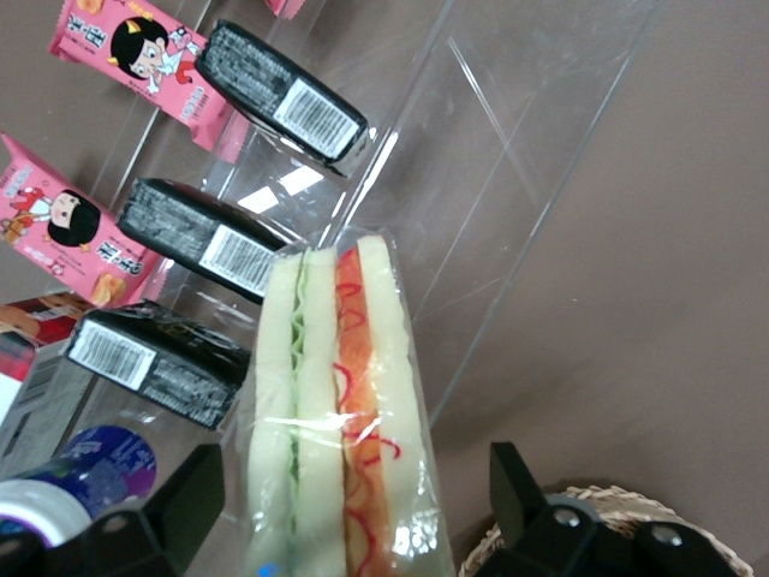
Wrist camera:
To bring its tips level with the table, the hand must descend 19.2 cm.
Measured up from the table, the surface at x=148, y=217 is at 14.3 cm.
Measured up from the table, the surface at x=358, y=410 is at 20.6 cm.
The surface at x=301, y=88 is 14.3 cm above the table.
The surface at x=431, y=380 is 0.0 cm above the table.
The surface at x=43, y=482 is 15.4 cm above the table.
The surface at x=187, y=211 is 14.2 cm above the table.
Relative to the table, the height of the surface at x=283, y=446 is 21.0 cm.
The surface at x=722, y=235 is 0.0 cm above the table.
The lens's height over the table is 34.1 cm.
